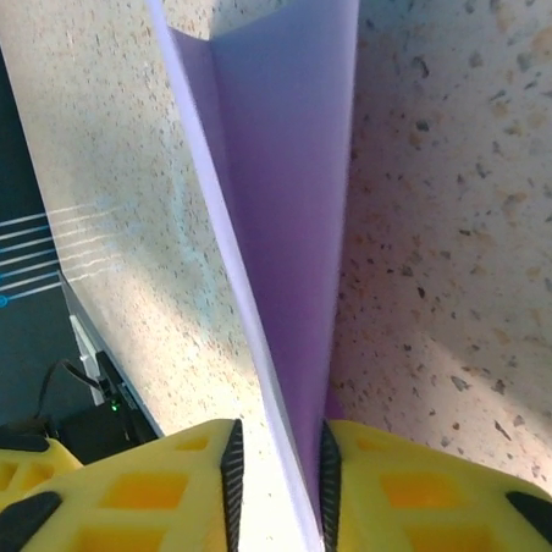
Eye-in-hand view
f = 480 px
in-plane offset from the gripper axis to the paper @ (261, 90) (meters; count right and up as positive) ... [-0.005, 0.057]
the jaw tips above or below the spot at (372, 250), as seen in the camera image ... below
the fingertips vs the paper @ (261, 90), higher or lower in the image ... lower
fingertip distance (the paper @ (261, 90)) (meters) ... 0.088
